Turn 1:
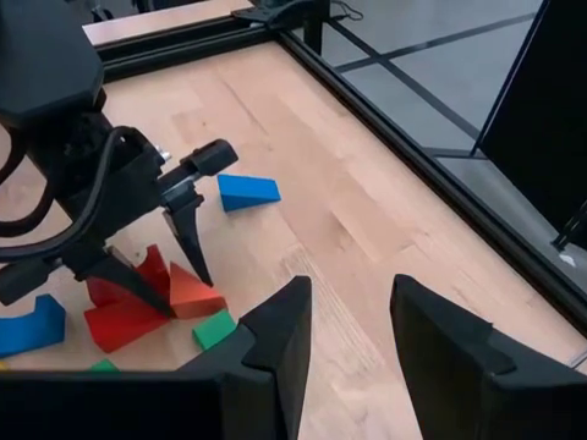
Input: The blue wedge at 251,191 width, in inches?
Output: 1.3 in
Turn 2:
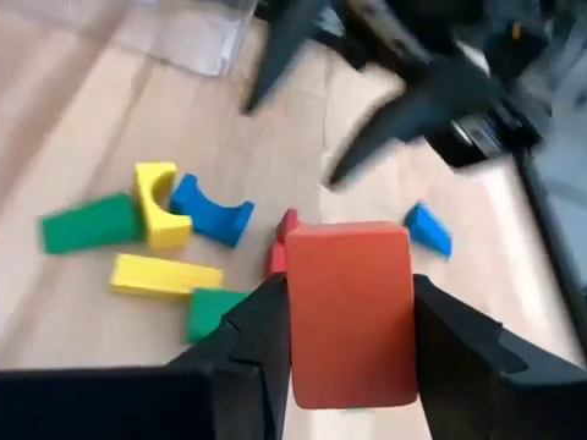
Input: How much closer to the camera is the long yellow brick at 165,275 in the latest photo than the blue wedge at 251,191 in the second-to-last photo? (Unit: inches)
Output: 5.1 in
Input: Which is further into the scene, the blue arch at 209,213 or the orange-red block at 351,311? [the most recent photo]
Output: The blue arch
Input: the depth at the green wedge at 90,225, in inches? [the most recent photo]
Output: 10.9 in
